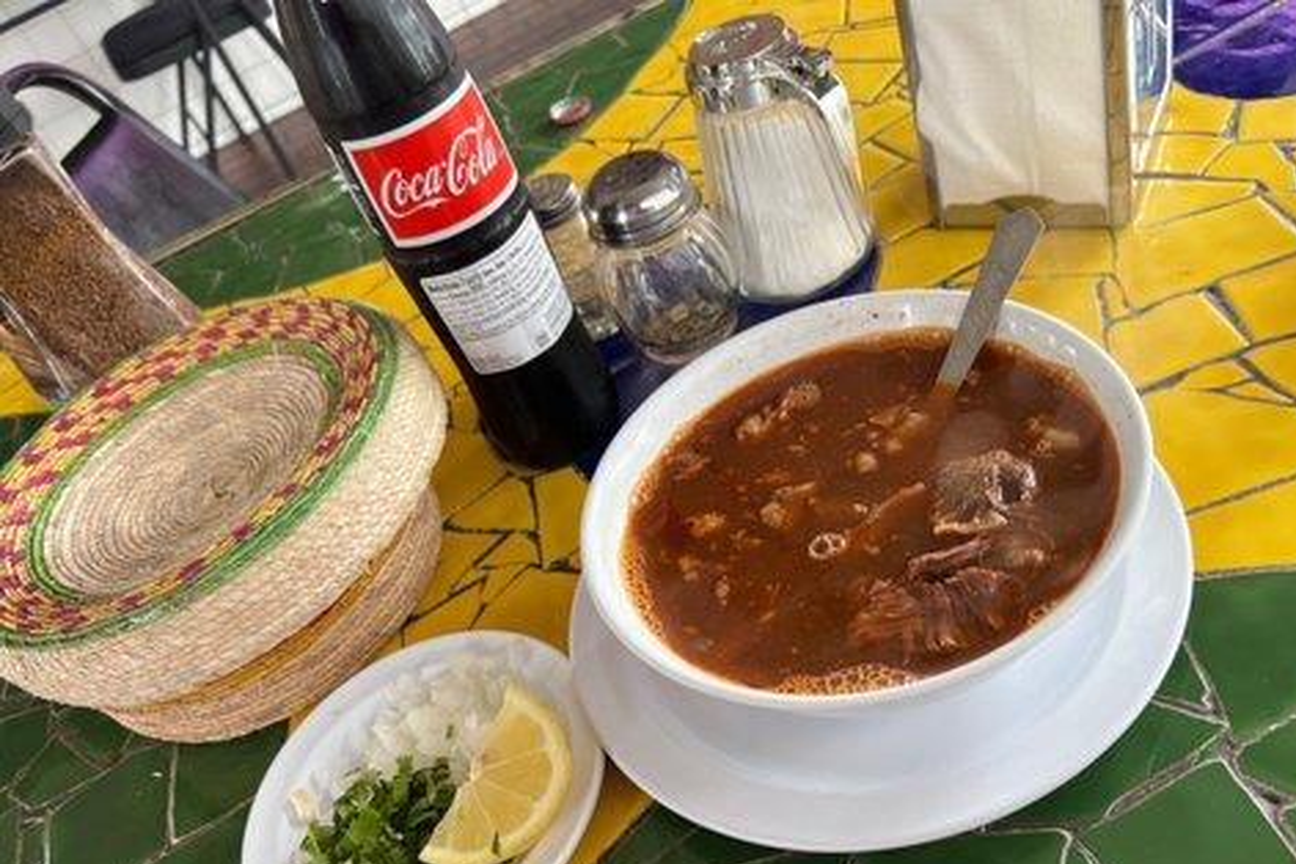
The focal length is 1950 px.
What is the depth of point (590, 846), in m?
0.725
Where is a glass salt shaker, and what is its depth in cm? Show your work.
Position in the image: (661, 257)
Edges: (625, 155), (694, 356)
Span in the image = sqrt((694 - 625)^2 + (356 - 155)^2) = 213 px
Real span ≈ 9.4 cm
Depth = focal length * real span / span in the image = 1950 * 9.4 / 213 = 86.1 cm
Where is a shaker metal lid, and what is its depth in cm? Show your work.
Position in the image: (639, 196)
Edges: (590, 216), (692, 180)
Span in the image = sqrt((692 - 590)^2 + (216 - 180)^2) = 108 px
Real span ≈ 4.6 cm
Depth = focal length * real span / span in the image = 1950 * 4.6 / 108 = 83.1 cm
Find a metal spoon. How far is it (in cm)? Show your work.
Position in the image: (989, 298)
Edges: (942, 400), (1030, 210)
Span in the image = sqrt((1030 - 942)^2 + (400 - 210)^2) = 209 px
Real span ≈ 8.1 cm
Depth = focal length * real span / span in the image = 1950 * 8.1 / 209 = 75.6 cm
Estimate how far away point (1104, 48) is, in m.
0.814
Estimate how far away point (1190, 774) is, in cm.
67.9
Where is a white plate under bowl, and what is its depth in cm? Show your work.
Position in the image: (906, 744)
Edges: (631, 777), (1170, 661)
Span in the image = sqrt((1170 - 631)^2 + (777 - 661)^2) = 551 px
Real span ≈ 19.4 cm
Depth = focal length * real span / span in the image = 1950 * 19.4 / 551 = 68.7 cm
